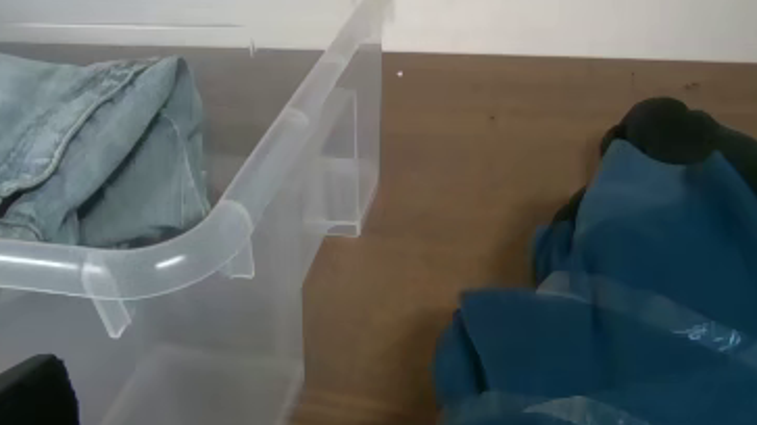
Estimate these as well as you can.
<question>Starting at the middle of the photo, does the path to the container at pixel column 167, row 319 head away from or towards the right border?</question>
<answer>Away from.</answer>
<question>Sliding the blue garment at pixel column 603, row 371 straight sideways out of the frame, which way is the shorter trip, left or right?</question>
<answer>Right.</answer>
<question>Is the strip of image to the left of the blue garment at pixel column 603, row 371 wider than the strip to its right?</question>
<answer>Yes.</answer>
